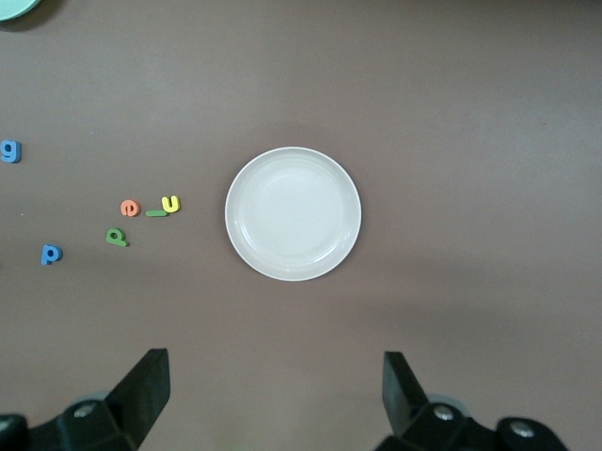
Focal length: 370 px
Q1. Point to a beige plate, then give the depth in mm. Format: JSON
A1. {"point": [292, 213], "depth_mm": 555}

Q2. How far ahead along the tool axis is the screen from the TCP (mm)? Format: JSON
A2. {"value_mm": null}

